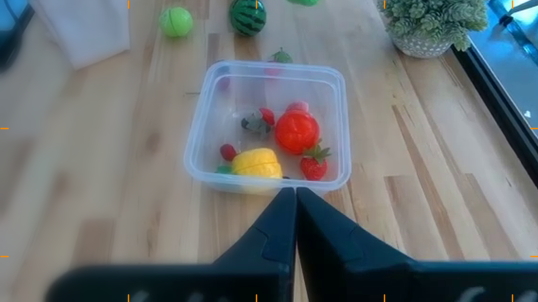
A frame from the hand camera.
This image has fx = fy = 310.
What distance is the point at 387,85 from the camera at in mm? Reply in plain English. It's 463 mm away.
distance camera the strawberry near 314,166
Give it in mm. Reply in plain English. Roughly 360 mm from the viewpoint.
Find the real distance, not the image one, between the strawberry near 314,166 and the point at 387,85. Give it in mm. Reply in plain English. Roughly 201 mm in a straight line.
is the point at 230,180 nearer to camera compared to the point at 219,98 yep
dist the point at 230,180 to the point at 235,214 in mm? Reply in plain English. approx 56 mm
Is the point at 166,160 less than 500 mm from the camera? yep
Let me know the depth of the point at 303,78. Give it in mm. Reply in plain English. It's 396 mm away.
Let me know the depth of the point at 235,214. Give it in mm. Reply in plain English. Approximately 347 mm.
